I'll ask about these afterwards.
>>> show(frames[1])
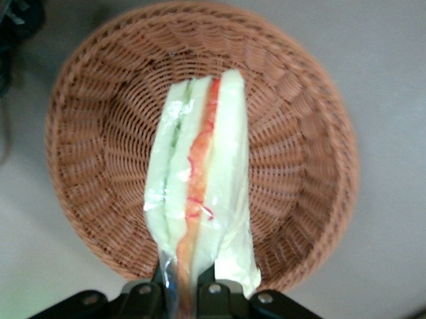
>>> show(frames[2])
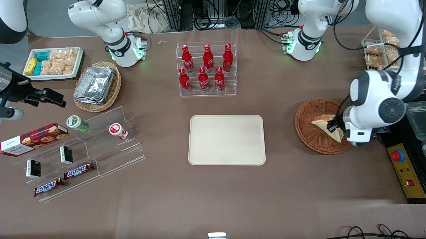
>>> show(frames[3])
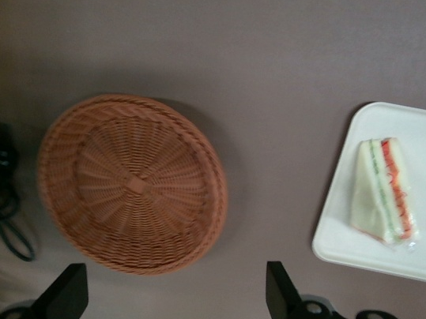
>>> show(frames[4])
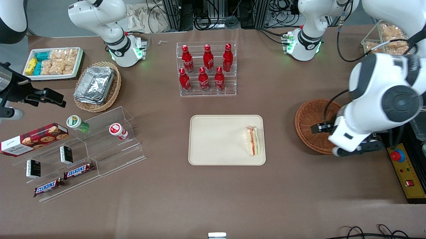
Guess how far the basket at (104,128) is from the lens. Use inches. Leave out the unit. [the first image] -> 13.0
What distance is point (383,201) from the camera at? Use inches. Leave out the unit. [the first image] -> 11.9
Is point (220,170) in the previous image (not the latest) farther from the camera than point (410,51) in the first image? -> Yes.
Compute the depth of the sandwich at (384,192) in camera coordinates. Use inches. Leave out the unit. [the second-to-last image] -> 17.9
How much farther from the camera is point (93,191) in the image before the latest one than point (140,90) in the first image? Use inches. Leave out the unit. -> 8.1
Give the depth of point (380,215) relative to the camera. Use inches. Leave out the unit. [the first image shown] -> 12.1
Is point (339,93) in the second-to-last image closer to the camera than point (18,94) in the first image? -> No.
